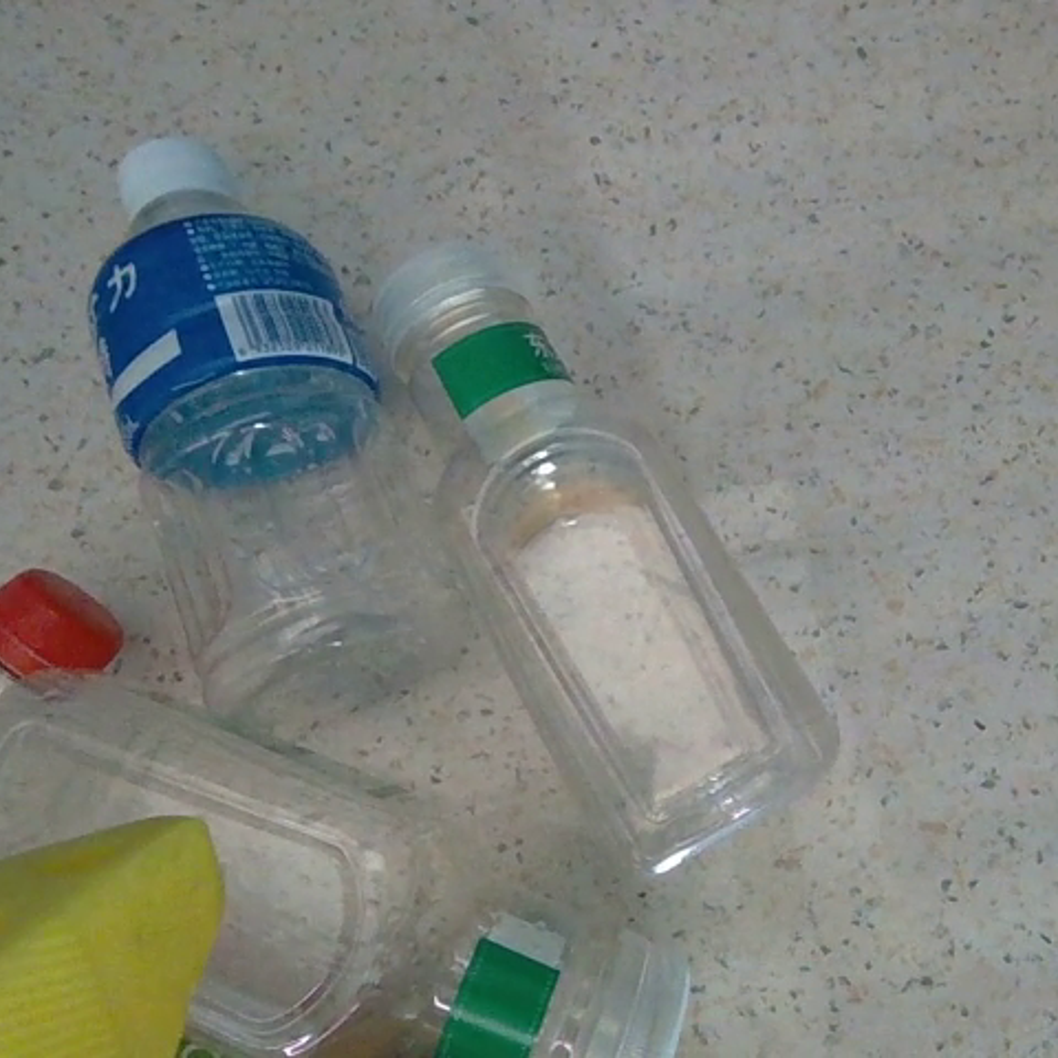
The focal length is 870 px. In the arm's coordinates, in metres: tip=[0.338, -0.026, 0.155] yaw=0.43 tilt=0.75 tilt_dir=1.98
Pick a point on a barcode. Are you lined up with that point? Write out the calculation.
Barcode: at (265, 320)
Where the gripper would land, going straight down: (636, 831)
Gap right in the image ≈ -0.086 m
Gap up in the image ≈ 0.117 m
Image right, in the arm's axes = (cos(yaw), sin(yaw)) = (cos(0.43), sin(0.43)) = (0.909, 0.417)
Image up, in the arm's axes = (-sin(yaw), cos(yaw)) = (-0.417, 0.909)
Move = gap right × image right + gap up × image up = -0.086 × (0.909, 0.417) + 0.117 × (-0.417, 0.909) = (-0.127, 0.070) m
New position = tip + move = (0.338, -0.026) + (-0.127, 0.070) = (0.211, 0.044) m
Length of the move = √((-0.127)² + 0.070²) = 0.145 m
Lined up (within 0.02 m)? 0.145 ≥ 0.02, so no
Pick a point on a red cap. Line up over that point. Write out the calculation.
Red cap: at (40, 622)
Where the gripper would land, going straight down: (636, 831)
Gap right in the image ≈ -0.141 m
Gap up in the image ≈ 0.048 m
Image right, in the arm's axes = (cos(yaw), sin(yaw)) = (cos(0.43), sin(0.43)) = (0.909, 0.417)
Image up, in the arm's axes = (-sin(yaw), cos(yaw)) = (-0.417, 0.909)
Move = gap right × image right + gap up × image up = -0.141 × (0.909, 0.417) + 0.048 × (-0.417, 0.909) = (-0.148, -0.015) m
New position = tip + move = (0.338, -0.026) + (-0.148, -0.015) = (0.190, -0.041) m
Length of the move = √((-0.148)² + (-0.015)²) = 0.149 m
Lined up to begin with (within 0.02 m)? 0.149 ≥ 0.02, so no
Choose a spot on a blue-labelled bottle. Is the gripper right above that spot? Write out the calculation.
Blue-labelled bottle: at (314, 596)
Where the gripper would land, going straight down: (636, 831)
Gap right in the image ≈ -0.070 m
Gap up in the image ≈ 0.050 m
Image right, in the arm's axes = (cos(yaw), sin(yaw)) = (cos(0.43), sin(0.43)) = (0.909, 0.417)
Image up, in the arm's axes = (-sin(yaw), cos(yaw)) = (-0.417, 0.909)
Move = gap right × image right + gap up × image up = -0.070 × (0.909, 0.417) + 0.050 × (-0.417, 0.909) = (-0.084, 0.016) m
New position = tip + move = (0.338, -0.026) + (-0.084, 0.016) = (0.254, -0.010) m
Length of the move = √((-0.084)² + 0.016²) = 0.086 m
Lined up (within 0.02 m)? 0.086 ≥ 0.02, so no
